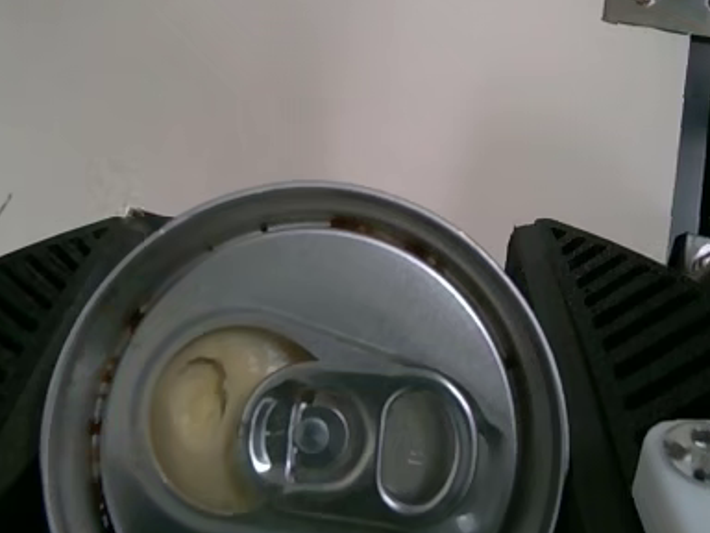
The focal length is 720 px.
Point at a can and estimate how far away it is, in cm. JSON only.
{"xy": [304, 432], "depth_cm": 8.5}
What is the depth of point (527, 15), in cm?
32.3
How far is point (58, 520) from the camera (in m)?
0.08
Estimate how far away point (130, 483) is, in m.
0.08
